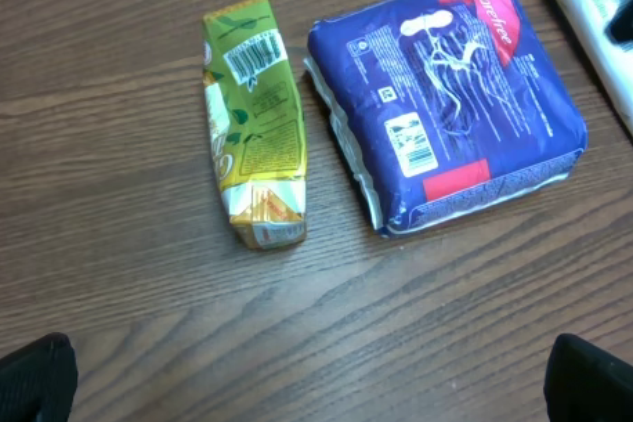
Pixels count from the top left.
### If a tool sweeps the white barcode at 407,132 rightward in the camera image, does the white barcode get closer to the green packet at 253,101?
No

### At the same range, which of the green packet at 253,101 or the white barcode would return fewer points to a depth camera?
The white barcode

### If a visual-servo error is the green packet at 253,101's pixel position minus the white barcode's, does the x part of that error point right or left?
Left

